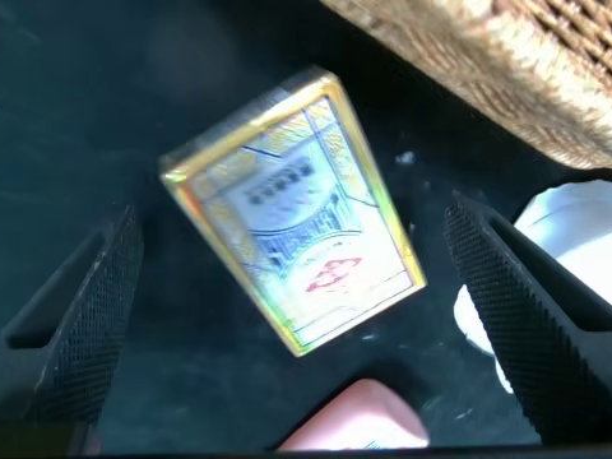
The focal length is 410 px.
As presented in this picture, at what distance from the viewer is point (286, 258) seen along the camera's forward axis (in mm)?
148

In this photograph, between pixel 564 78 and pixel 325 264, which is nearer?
pixel 564 78

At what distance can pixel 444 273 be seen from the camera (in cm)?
19.6

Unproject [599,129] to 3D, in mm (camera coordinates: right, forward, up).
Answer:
(64, 98, 22)

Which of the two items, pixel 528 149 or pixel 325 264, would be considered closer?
pixel 325 264

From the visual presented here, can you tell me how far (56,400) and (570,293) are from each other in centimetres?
10.0

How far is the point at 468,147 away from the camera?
0.557 feet

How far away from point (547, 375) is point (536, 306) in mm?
13

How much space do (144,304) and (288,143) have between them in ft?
0.288

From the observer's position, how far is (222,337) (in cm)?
17.8

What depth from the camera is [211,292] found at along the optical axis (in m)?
0.166

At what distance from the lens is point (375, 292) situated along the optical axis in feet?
0.548

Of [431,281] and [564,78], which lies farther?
[431,281]

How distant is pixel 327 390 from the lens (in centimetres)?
21.2

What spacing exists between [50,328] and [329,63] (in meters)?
0.114

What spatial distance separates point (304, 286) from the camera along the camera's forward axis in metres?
0.156

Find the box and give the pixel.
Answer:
[300,249]

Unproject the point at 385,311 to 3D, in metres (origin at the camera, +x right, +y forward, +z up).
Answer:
(0.036, 0.198, -0.038)
